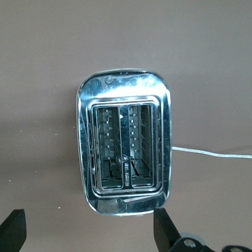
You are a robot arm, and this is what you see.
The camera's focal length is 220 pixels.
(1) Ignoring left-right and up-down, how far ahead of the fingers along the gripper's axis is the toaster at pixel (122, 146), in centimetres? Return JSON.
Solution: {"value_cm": 19.4}
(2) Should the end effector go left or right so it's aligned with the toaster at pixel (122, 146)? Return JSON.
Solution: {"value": "right"}
